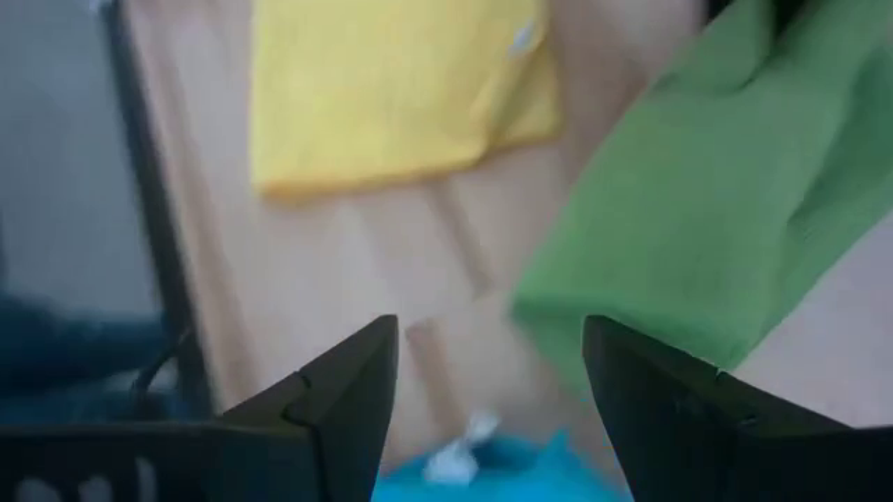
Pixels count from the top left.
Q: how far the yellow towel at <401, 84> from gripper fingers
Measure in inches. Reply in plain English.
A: The distance from the fingertips to the yellow towel at <401, 84> is 5.6 inches.
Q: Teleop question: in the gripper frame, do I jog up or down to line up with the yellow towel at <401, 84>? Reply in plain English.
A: For pointing at the yellow towel at <401, 84>, the required vertical shift in the gripper frame is up.
